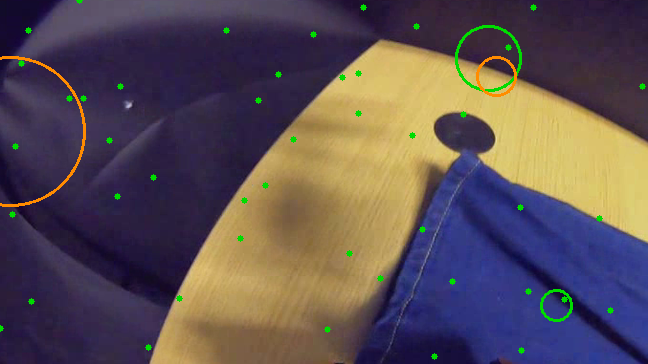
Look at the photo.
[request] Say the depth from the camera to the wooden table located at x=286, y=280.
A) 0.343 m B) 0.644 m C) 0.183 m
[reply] C
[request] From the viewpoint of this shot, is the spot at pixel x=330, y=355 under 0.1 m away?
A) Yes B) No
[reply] B
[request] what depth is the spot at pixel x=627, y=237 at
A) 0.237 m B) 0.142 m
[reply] B
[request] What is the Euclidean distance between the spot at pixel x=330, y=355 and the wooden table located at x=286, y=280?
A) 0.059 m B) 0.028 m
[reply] A
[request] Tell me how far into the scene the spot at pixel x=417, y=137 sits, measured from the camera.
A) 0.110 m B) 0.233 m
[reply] B
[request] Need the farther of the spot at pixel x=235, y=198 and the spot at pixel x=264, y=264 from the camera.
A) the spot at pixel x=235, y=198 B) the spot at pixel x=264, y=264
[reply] A
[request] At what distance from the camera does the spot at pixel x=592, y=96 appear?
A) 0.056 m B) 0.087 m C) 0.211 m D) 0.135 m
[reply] C
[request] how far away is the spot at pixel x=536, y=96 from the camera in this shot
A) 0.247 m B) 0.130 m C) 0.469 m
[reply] A
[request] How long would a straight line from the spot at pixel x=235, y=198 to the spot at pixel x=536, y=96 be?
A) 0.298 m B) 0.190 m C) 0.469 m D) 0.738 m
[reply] A
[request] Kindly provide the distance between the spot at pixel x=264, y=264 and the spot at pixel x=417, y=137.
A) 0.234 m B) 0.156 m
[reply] B
